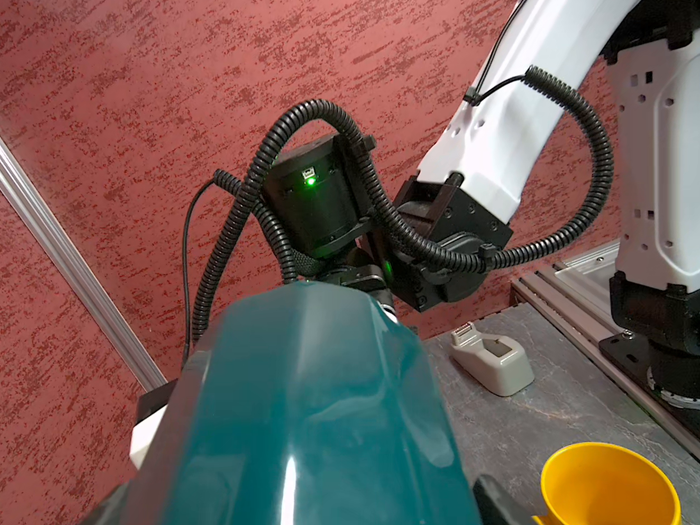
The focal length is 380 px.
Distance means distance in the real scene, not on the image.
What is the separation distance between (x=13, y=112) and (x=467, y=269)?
0.742 meters

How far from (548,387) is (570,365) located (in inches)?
1.87

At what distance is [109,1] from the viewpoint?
538 millimetres

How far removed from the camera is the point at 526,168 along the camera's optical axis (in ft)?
0.886

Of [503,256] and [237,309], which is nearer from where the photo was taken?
[237,309]

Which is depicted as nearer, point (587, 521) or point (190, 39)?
point (587, 521)

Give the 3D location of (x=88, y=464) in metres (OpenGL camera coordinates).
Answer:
(-0.415, -0.301, -0.534)

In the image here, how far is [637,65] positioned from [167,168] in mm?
607

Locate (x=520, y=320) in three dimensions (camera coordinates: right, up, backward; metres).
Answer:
(0.271, -0.091, -0.654)

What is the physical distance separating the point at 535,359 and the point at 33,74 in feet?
2.838

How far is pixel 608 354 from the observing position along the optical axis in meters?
0.523

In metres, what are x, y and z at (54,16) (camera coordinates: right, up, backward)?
(-0.448, 0.349, -0.535)

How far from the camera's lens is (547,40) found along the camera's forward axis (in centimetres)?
26.6

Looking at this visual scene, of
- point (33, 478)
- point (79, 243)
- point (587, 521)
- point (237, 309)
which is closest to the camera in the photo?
point (237, 309)

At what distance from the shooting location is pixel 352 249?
250mm

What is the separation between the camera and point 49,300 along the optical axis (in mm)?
582

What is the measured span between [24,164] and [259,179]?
0.647 m

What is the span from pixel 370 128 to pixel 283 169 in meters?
0.457

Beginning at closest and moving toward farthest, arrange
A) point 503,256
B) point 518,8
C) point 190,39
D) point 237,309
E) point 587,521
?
point 237,309, point 503,256, point 518,8, point 587,521, point 190,39

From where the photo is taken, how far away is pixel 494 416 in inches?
20.12

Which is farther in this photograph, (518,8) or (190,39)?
(190,39)

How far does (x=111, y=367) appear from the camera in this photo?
66.0 centimetres

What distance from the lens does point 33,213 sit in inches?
23.47
